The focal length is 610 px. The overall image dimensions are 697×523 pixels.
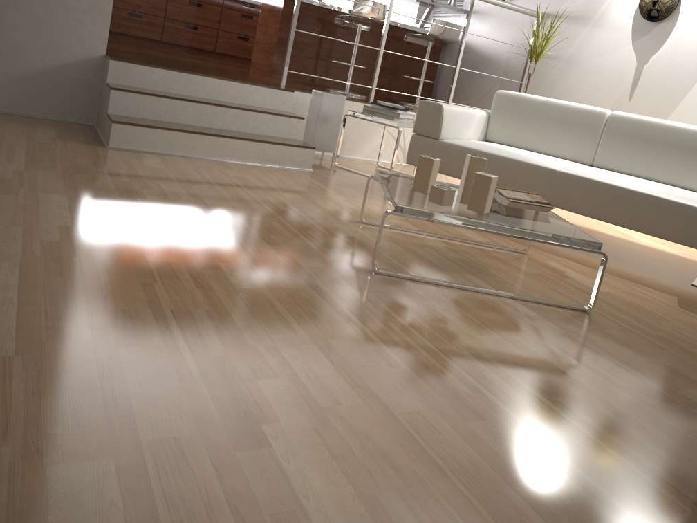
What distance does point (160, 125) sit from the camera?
3.30m

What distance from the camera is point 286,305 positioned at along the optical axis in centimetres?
167

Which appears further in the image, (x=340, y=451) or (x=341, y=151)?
(x=341, y=151)

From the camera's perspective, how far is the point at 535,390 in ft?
4.93

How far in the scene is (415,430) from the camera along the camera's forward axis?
1231 millimetres

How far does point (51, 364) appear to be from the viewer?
1.18 meters

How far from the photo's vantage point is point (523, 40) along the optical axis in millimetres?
5282

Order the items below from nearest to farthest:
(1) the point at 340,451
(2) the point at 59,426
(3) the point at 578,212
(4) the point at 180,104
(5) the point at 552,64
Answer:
1. (2) the point at 59,426
2. (1) the point at 340,451
3. (3) the point at 578,212
4. (4) the point at 180,104
5. (5) the point at 552,64

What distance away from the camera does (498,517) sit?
105 cm

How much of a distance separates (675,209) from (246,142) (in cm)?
226

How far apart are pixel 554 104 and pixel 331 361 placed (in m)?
2.84

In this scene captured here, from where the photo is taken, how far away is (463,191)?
88.8 inches

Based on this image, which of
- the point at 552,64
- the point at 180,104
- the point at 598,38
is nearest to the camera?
the point at 180,104

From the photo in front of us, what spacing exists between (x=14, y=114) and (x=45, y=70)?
1.05ft

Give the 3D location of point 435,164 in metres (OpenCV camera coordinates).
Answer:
(0.33, -0.37, 2.30)

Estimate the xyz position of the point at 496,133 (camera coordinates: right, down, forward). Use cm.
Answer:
(95, -82, 382)

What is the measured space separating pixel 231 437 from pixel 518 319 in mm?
1135

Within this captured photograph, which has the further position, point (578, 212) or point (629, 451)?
point (578, 212)

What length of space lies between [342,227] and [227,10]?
201 inches

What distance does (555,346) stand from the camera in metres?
1.80

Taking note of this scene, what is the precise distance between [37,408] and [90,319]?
1.13 ft

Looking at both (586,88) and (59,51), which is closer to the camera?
(59,51)

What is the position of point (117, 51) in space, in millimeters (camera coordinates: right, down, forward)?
(-1768, -1593, 4441)
